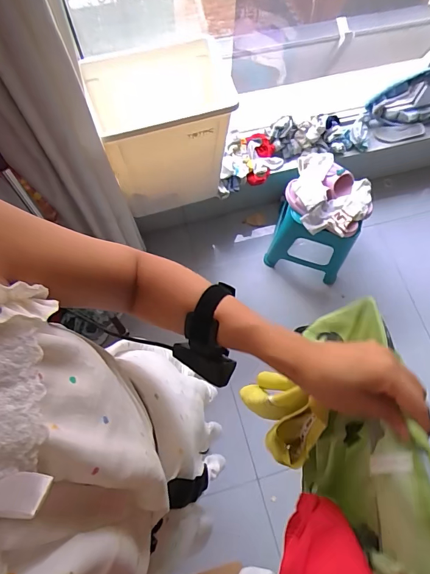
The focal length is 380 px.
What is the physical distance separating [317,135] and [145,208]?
27.05 inches

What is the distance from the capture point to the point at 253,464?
1.307m

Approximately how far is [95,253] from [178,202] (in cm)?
98.4

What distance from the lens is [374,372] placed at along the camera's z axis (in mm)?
316

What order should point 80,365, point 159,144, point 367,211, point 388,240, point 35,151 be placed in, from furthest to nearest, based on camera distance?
point 388,240 > point 367,211 > point 159,144 > point 35,151 > point 80,365

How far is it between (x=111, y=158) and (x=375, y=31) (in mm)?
1427

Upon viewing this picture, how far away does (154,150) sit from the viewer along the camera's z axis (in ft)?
3.360

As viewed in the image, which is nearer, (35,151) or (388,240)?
(35,151)

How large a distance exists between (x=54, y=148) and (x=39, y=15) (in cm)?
27.7

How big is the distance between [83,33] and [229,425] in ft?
4.317

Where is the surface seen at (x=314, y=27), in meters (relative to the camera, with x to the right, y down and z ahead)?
(0.431, -1.124, 1.632)

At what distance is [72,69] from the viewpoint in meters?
0.688

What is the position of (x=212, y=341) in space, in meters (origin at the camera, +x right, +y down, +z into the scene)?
(-0.003, 0.057, 0.392)

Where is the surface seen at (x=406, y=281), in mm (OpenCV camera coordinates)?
(789, -21, 1554)

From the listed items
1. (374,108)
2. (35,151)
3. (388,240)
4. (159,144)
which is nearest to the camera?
(35,151)

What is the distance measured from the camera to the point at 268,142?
4.648 feet

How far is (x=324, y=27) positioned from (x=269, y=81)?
335 millimetres

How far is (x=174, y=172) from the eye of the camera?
3.773 ft

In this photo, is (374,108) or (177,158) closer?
(177,158)

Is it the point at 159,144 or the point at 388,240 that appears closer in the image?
the point at 159,144

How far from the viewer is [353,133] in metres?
1.441

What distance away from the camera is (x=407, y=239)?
1.605 meters

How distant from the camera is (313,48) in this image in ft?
5.321
